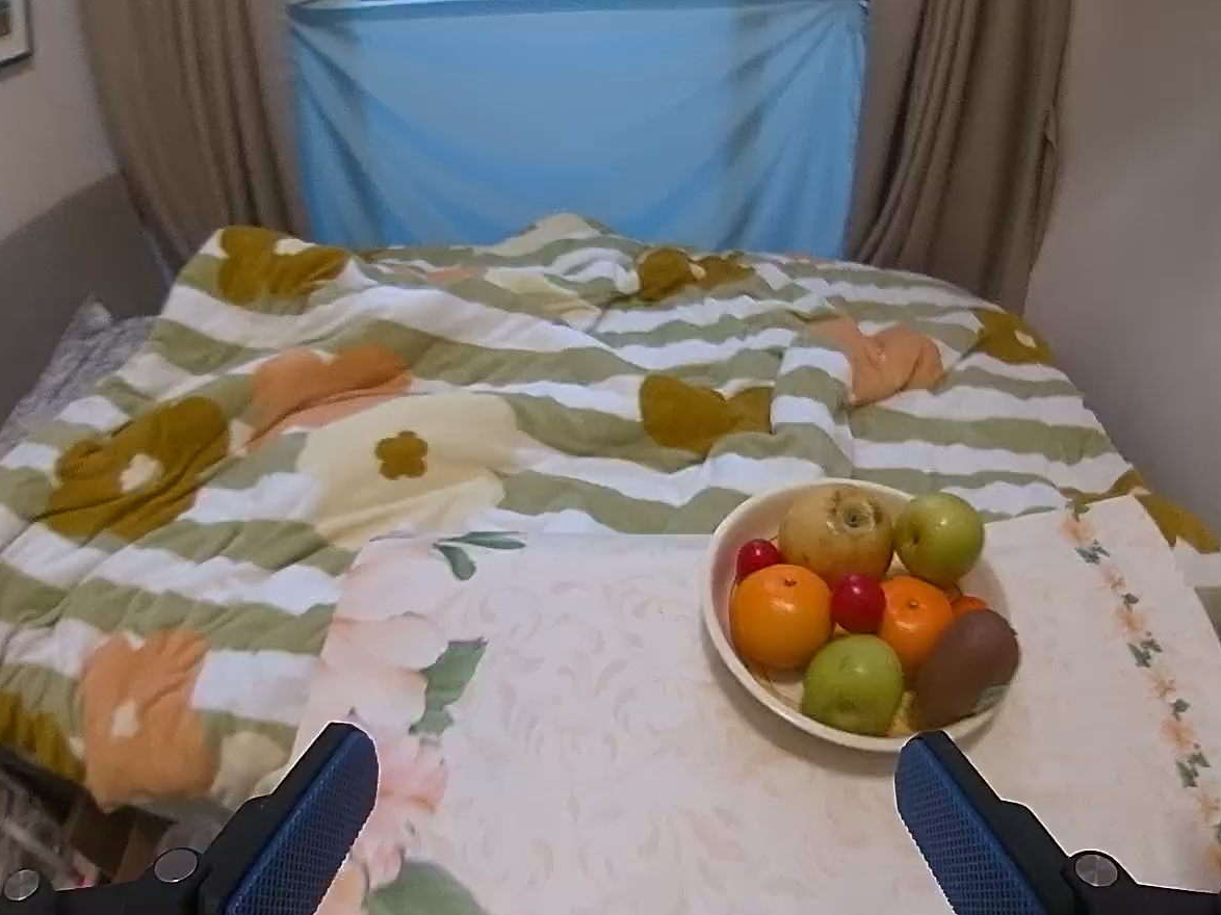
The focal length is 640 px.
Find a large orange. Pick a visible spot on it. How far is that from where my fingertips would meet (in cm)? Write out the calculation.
Where the fingertips would meet: pixel (639, 718), depth ≈ 13.1 cm
Large orange: pixel (779, 606), depth ≈ 33.1 cm
Forward = object depth - fingertip depth = 33.1 - 13.1 = 20.0 cm
Right of the fingertips ≈ 7.3 cm
Down from the fingertips ≈ -0.5 cm
Straight-line distance = sqrt(forward^2 + right^2 + down^2) = sqrt(20.0^2 + 7.3^2 + (-0.5)^2) = 21.3 cm
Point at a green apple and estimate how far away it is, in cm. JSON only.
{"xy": [854, 682], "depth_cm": 30.0}
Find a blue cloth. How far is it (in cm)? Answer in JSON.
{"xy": [698, 119], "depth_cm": 122.3}
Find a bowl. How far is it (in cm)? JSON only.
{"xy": [761, 513], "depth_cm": 40.9}
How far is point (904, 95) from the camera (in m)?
1.03
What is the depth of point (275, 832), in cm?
7.3
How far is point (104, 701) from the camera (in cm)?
51.8
